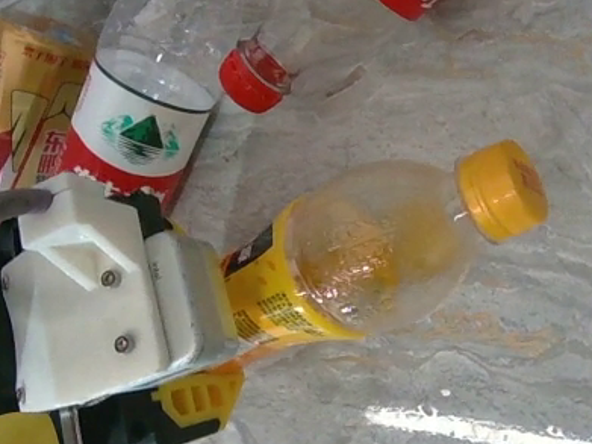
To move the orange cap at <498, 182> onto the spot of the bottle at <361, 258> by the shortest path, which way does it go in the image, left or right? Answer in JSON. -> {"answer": "left"}
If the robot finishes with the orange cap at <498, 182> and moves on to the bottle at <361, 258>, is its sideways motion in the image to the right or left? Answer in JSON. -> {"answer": "left"}
